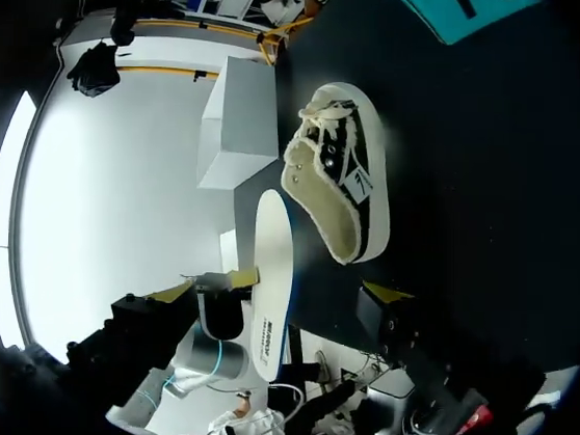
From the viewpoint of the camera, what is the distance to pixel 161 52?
1389 millimetres

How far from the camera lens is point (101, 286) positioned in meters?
1.03

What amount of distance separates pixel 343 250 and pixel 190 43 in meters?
2.24

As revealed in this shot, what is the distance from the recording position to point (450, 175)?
182mm

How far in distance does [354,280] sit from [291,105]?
38.6 centimetres

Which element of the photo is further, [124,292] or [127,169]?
[127,169]

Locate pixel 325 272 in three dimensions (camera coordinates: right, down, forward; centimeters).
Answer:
(6.1, 9.4, 36.4)

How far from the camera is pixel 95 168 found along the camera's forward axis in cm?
110.2

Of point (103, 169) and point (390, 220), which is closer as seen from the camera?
point (390, 220)

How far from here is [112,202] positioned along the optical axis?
116.3 cm

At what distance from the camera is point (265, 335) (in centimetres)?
23.7

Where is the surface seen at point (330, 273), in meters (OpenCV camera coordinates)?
(0.067, 0.094, 0.354)

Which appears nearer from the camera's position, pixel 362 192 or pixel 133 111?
pixel 362 192

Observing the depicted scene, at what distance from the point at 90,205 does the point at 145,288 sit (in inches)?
28.32

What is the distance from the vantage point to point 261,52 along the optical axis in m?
1.73

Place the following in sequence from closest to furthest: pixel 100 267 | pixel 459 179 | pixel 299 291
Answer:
1. pixel 459 179
2. pixel 299 291
3. pixel 100 267

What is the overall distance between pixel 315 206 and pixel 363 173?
80 mm

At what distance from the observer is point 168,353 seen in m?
0.07

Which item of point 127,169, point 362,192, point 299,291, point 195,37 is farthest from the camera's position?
point 195,37

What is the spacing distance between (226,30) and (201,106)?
0.76m

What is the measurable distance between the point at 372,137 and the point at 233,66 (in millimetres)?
430

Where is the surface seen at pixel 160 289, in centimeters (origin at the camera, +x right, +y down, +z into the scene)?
(-88.1, 50.3, 126.0)

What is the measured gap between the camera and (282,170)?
1.598 feet
